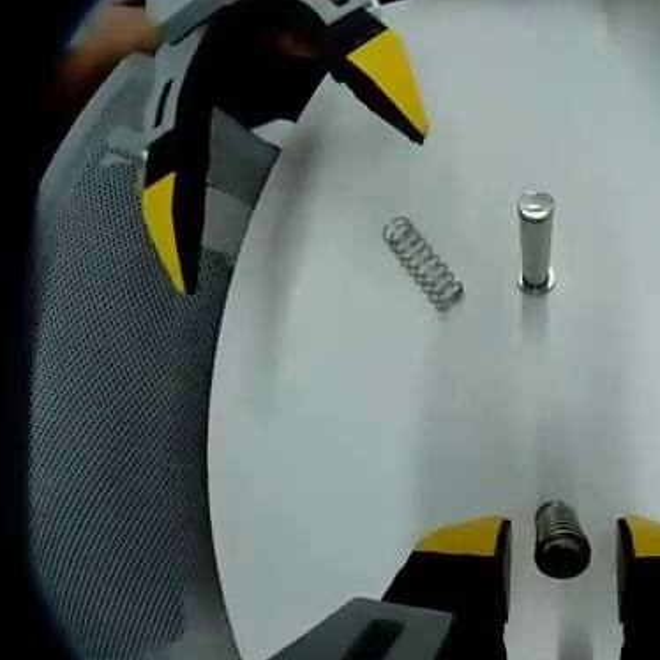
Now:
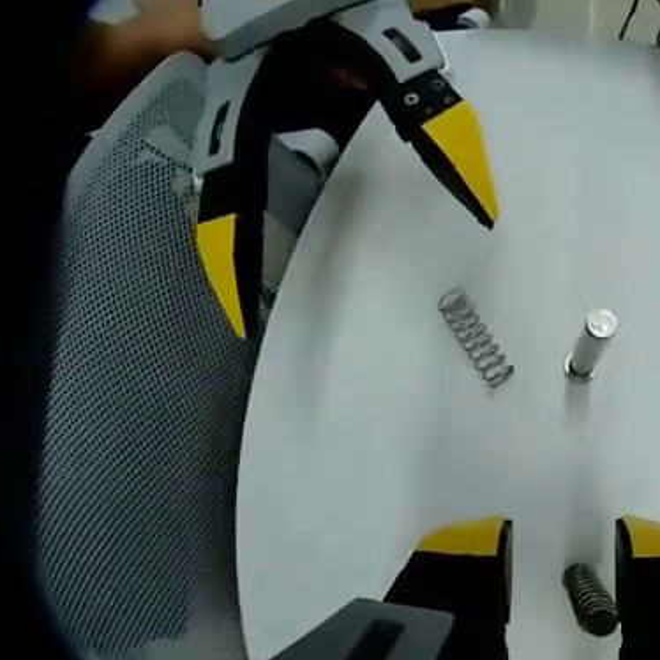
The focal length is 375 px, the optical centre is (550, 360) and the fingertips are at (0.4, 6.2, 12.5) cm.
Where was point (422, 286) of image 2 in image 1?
[374, 230]
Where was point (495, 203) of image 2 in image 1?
[424, 117]
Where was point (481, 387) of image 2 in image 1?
[431, 314]
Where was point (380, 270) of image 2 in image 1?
[335, 225]
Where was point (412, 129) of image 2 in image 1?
[338, 62]
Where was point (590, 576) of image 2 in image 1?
[565, 513]
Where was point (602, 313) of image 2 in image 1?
[535, 193]
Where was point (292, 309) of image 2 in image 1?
[249, 277]
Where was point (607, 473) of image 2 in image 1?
[577, 407]
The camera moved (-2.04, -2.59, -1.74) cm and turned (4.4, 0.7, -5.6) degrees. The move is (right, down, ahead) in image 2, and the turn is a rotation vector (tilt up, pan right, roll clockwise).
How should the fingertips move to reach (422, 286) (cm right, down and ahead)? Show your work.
Same point in image 1: (374, 230)
Lens distortion: too large to triangulate
Depth by eye ≈ 19.9 cm
Right of the camera ≈ -7.2 cm
Down from the camera ≈ -4.1 cm
From the fingertips = (right, down, depth) − fingertips = (-7.2, -4.1, 19.9) − (0.4, 6.2, 12.5) = (-7.6, -10.3, 7.4) cm
Between the fingers? no
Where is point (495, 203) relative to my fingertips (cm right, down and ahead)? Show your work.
Same point in image 1: (424, 117)
Lens distortion: too large to triangulate
Depth by eye ≈ 15.6 cm
Right of the camera ≈ -2.5 cm
Down from the camera ≈ -7.0 cm
From the fingertips = (right, down, depth) − fingertips = (-2.5, -7.0, 15.6) − (0.4, 6.2, 12.5) = (-2.9, -13.2, 3.1) cm
Between the fingers? no
